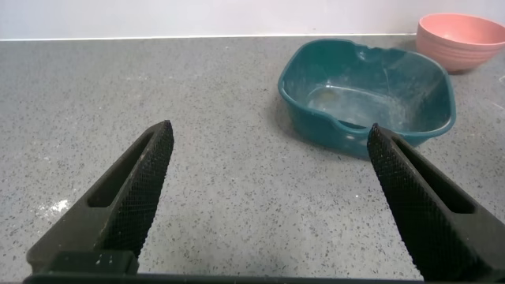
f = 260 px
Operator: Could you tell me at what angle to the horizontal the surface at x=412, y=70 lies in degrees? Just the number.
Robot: 72
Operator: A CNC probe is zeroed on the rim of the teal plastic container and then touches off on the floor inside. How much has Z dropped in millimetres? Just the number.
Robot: 68
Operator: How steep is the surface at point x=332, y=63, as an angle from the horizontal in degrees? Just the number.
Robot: 75
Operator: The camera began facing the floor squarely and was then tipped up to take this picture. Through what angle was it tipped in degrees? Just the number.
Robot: 44
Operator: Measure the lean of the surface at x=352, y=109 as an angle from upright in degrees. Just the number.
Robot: 89
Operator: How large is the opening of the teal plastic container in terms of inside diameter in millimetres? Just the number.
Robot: 206
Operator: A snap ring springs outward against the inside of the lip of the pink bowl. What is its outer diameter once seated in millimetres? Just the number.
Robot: 126
